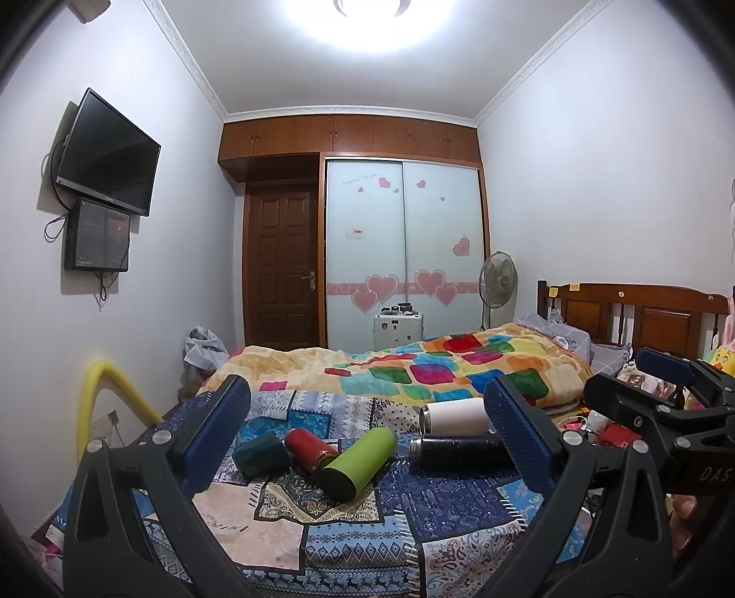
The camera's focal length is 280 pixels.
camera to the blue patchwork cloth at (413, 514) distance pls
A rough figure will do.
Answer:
299 mm from the camera.
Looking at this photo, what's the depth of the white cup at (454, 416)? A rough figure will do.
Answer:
About 488 mm from the camera.
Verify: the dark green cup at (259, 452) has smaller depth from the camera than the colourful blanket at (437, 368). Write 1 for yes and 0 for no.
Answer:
1
